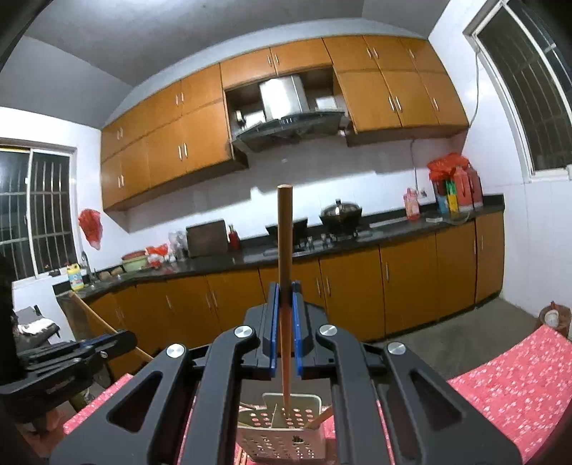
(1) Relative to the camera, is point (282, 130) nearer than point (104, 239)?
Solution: Yep
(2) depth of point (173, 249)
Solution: ~6.3ft
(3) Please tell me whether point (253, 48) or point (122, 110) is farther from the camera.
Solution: Point (122, 110)
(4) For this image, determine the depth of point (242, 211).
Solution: ~6.3ft
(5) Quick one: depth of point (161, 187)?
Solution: ~5.7ft
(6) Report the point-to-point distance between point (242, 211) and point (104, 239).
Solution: ~5.2ft
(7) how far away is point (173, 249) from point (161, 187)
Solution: ~1.9ft
